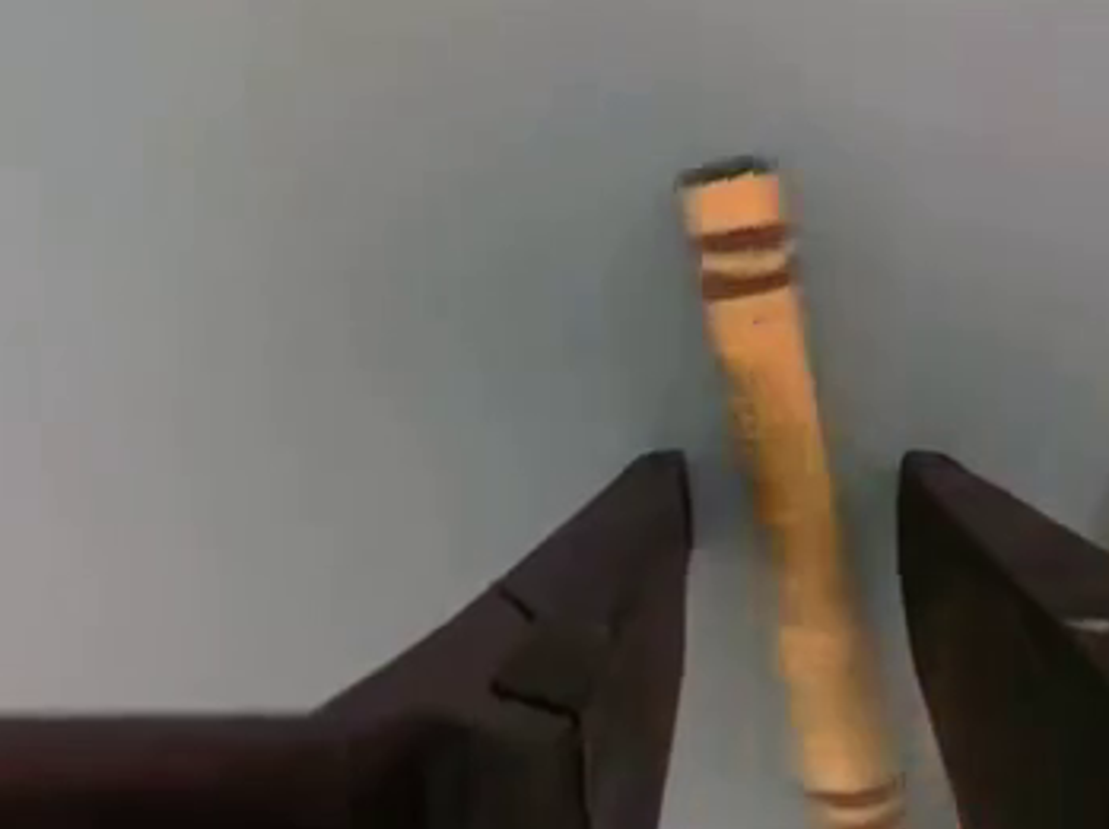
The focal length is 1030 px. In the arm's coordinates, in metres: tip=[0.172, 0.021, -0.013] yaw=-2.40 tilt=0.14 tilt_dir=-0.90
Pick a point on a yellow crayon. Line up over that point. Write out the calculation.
Yellow crayon: pixel (767, 366)
Spot straight below the gripper: (798, 501)
Gap right in the image ≈ -0.004 m
Gap up in the image ≈ 0.016 m
Image right, in the arm's axes = (cos(yaw), sin(yaw)) = (cos(-2.40), sin(-2.40)) = (-0.737, -0.675)
Image up, in the arm's axes = (-sin(yaw), cos(yaw)) = (0.675, -0.737)
Move = gap right × image right + gap up × image up = -0.004 × (-0.737, -0.675) + 0.016 × (0.675, -0.737) = (0.014, -0.009) m
New position = tip + move = (0.172, 0.021) + (0.014, -0.009) = (0.186, 0.012) m
Length of the move = √(0.014² + (-0.009)²) = 0.017 m
Lined up to begin with (within 0.02 m)? 0.017 < 0.02, so yes
